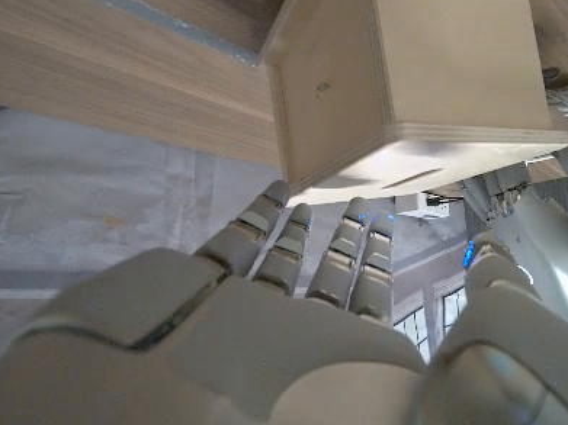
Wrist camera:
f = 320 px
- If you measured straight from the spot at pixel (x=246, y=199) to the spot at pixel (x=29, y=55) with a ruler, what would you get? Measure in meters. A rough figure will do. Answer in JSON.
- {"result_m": 0.30}
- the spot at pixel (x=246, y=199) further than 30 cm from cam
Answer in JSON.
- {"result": true}
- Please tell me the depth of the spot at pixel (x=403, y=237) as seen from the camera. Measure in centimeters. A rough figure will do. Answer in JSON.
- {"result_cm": 80}
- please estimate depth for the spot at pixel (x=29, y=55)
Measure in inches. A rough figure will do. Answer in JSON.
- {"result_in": 13}
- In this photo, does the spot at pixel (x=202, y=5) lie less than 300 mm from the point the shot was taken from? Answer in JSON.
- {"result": true}
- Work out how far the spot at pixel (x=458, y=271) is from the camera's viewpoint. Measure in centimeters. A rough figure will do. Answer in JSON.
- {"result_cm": 91}
